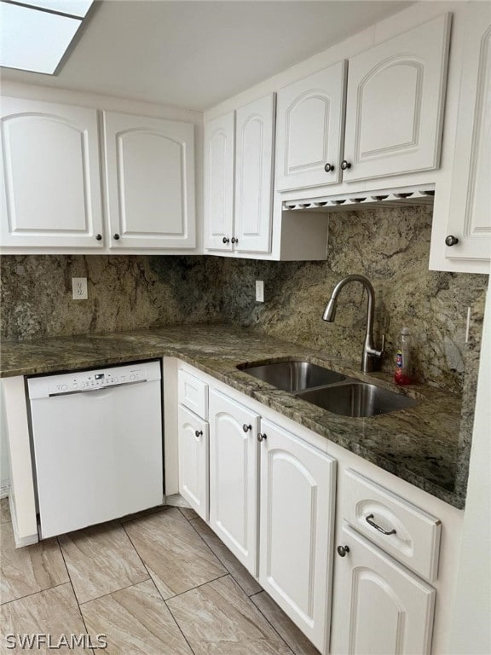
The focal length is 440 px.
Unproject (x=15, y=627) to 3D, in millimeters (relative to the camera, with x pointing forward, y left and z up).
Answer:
(1676, 870, -1134)

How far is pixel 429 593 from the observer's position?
1027 millimetres

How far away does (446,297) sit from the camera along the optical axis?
5.21 ft

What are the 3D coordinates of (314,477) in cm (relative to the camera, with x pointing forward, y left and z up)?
(136, -21, -46)

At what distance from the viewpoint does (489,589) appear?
1.88 feet

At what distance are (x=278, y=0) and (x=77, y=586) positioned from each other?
2270mm

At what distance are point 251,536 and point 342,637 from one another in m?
0.50

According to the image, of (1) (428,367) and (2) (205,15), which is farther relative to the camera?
(1) (428,367)

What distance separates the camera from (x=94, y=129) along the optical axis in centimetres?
213

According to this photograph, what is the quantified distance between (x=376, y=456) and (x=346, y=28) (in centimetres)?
134

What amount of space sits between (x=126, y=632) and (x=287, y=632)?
60 cm

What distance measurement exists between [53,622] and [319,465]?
4.10 feet

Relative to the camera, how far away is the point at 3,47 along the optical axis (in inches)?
62.3

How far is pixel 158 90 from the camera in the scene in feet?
6.75

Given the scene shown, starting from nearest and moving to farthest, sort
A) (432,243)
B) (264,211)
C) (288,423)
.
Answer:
(432,243), (288,423), (264,211)

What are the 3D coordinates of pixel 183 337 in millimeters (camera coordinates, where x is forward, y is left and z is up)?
(2506, 350, -55)

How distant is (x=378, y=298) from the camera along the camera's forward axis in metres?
1.86

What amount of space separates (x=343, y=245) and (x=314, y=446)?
1.01 meters

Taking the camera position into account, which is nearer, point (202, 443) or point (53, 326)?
point (202, 443)

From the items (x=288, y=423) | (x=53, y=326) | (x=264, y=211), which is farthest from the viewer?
(x=53, y=326)

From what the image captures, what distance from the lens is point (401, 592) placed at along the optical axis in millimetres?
1100

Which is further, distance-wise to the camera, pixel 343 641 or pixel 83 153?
pixel 83 153

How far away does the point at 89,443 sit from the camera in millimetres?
2076
